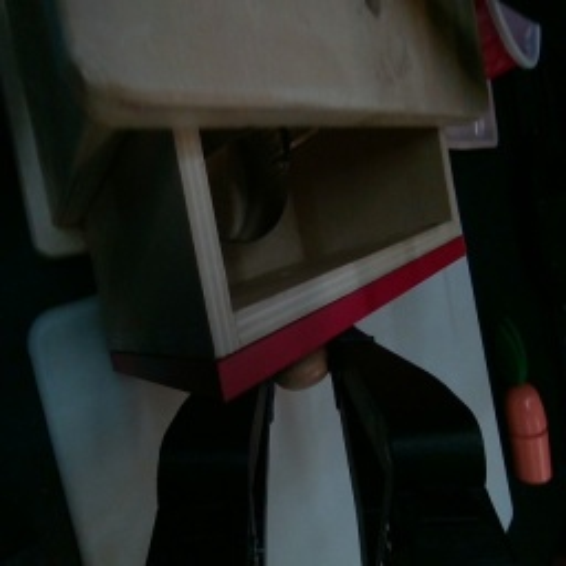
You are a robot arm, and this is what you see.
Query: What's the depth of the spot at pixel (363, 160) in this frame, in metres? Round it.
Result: 0.14
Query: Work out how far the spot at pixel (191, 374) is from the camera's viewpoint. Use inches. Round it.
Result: 3
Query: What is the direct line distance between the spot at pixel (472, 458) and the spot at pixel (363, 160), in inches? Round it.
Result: 4
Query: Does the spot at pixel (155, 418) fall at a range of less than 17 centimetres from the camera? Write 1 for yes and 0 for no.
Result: 1
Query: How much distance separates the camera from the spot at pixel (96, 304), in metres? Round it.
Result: 0.12
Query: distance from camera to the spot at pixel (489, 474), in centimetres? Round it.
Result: 7
